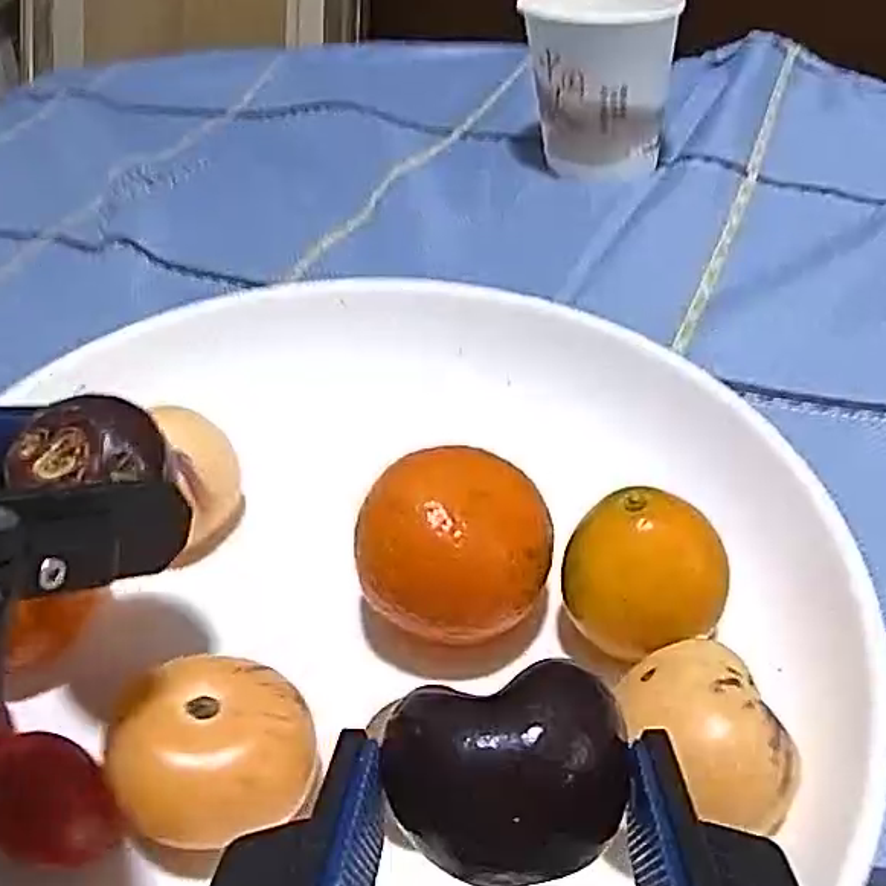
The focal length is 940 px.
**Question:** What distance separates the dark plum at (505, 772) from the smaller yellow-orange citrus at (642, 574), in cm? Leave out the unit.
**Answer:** 8.9

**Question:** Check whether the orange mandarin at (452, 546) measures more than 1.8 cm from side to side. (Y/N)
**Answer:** Y

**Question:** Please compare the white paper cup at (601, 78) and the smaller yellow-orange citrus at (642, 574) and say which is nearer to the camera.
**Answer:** smaller yellow-orange citrus

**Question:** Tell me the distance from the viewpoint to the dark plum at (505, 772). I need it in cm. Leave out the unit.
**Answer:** 11.3

